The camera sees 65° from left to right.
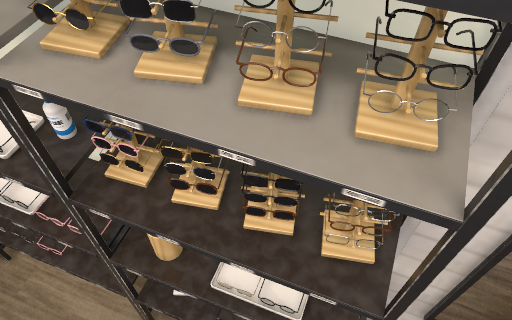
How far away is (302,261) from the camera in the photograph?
99.0 centimetres

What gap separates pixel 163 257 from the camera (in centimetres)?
139.3

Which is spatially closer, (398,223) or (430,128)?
(430,128)

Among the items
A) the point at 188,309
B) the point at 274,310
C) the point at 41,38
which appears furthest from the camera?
the point at 188,309

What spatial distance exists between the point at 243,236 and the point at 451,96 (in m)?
0.584

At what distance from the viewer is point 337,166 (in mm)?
620

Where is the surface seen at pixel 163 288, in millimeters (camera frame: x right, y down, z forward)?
(-408, 566, 1762)

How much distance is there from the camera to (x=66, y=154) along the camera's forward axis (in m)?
1.195

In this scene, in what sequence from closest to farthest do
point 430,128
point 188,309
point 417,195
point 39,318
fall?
point 417,195 → point 430,128 → point 188,309 → point 39,318

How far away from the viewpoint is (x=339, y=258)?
3.249ft

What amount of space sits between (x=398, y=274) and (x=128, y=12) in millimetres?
1305

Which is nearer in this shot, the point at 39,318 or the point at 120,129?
the point at 120,129

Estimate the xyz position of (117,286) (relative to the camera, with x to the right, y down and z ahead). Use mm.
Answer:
(-612, 559, 1767)

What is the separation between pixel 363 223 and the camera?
3.407 ft

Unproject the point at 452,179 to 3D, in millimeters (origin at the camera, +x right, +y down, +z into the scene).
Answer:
(297, 30, 605)

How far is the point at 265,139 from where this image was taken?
0.653 metres

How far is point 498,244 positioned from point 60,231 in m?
1.462

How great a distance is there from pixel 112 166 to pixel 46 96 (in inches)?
17.52

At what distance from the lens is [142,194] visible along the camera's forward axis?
1109 mm

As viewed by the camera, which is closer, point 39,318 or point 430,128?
point 430,128

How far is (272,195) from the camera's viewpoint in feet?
3.086

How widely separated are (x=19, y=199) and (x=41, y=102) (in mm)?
465

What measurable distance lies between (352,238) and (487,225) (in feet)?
1.475
